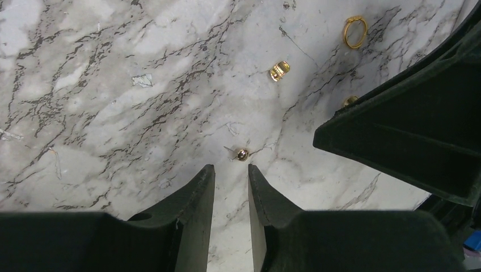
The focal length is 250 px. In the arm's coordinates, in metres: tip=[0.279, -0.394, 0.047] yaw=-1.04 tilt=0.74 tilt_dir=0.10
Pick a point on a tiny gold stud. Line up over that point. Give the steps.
Tiny gold stud: pixel (281, 68)
Spot straight below the gripper: (217, 156)
Gap right in the image ≈ 0.046 m
Gap up in the image ≈ 0.062 m
Image right, in the arm's axes = (cos(yaw), sin(yaw)) = (cos(-1.04), sin(-1.04)) = (0.506, -0.862)
Image up, in the arm's axes = (-sin(yaw), cos(yaw)) = (0.862, 0.506)
Move = gap right · image right + gap up · image up = 0.046 · (0.506, -0.862) + 0.062 · (0.862, 0.506) = (0.077, -0.008) m
New position = tip + move = (0.279, -0.394) + (0.077, -0.008) = (0.356, -0.402) m
Distance to move = √(0.077² + (-0.008)²) = 0.077 m
Already lined up (within 0.02 m)? 0.077 ≥ 0.02, so no
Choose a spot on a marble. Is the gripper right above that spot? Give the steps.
Marble: pixel (109, 141)
Spot straight below the gripper: (217, 156)
Gap right in the image ≈ -0.068 m
Gap up in the image ≈ 0.017 m
Image right, in the arm's axes = (cos(yaw), sin(yaw)) = (cos(-1.04), sin(-1.04)) = (0.506, -0.862)
Image up, in the arm's axes = (-sin(yaw), cos(yaw)) = (0.862, 0.506)
Move = gap right · image right + gap up · image up = -0.068 · (0.506, -0.862) + 0.017 · (0.862, 0.506) = (-0.020, 0.067) m
New position = tip + move = (0.279, -0.394) + (-0.020, 0.067) = (0.259, -0.327) m
Distance to move = √((-0.020)² + 0.067²) = 0.070 m
Lined up (within 0.02 m)? 0.070 ≥ 0.02, so no
